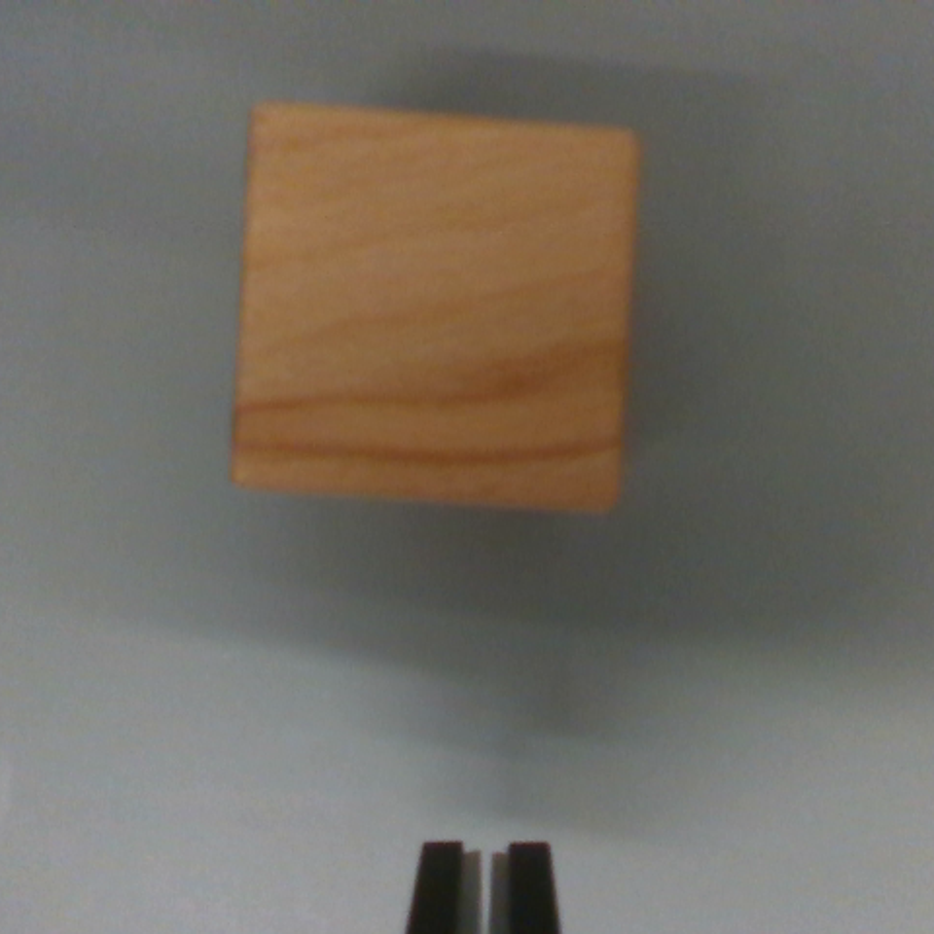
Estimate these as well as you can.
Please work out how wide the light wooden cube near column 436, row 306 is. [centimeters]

I'd estimate 4.4 centimeters.

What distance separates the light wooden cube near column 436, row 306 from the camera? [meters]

0.134 meters or so.

